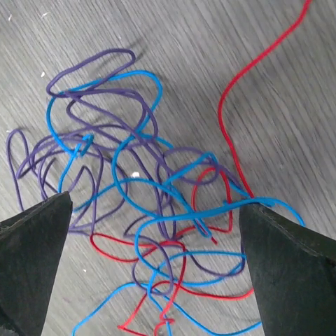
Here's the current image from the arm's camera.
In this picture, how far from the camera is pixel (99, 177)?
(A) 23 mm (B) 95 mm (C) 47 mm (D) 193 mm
D
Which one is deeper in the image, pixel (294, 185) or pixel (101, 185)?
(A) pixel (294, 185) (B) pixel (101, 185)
B
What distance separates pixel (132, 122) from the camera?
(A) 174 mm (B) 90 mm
A
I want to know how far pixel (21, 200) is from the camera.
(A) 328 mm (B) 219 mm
B
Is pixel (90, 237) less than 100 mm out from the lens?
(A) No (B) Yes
A
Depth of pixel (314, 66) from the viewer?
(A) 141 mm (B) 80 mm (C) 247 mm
A
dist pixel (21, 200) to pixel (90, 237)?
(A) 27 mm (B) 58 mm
B
